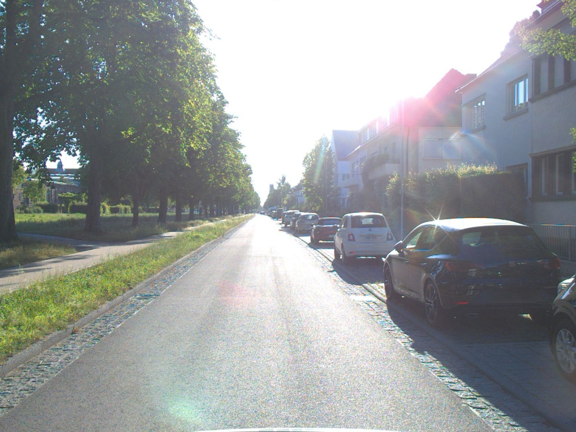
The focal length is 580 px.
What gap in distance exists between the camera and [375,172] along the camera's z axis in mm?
45209

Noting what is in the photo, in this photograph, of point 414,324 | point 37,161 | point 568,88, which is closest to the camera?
point 414,324

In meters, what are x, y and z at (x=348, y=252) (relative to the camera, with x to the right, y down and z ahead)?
(1.81, 1.05, 17.34)

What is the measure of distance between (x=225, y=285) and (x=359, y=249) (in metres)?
5.84

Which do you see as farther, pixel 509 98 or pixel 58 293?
pixel 509 98

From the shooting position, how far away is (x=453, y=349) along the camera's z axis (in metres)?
6.91

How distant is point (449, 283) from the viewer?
25.4 ft

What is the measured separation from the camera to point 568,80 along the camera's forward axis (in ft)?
56.7

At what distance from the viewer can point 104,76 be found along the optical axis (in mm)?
23692

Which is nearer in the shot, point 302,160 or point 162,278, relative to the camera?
point 162,278

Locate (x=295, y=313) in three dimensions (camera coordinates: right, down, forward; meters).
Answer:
(0.11, 1.45, 9.05)

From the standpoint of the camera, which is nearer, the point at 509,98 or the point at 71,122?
the point at 509,98

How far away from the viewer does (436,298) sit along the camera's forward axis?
8.20m

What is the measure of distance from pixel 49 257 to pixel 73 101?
8.20 m

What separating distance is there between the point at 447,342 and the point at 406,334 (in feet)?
1.80

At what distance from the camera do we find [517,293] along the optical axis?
755 cm

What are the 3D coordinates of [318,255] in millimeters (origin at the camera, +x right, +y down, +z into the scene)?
(1074, 1347, 20936)

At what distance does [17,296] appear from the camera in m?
9.31

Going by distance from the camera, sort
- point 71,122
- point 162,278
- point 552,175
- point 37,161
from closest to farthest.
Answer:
1. point 162,278
2. point 552,175
3. point 71,122
4. point 37,161

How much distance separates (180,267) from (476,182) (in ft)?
32.4

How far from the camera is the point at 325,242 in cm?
2860

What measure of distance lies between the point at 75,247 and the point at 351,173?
145 ft

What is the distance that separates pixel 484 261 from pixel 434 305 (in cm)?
112
